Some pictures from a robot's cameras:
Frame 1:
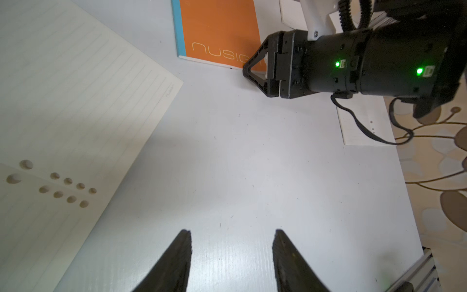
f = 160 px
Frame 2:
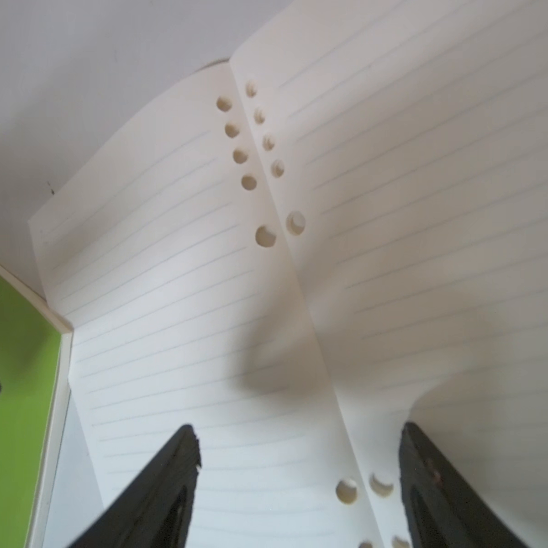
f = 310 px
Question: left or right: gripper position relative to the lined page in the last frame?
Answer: Right

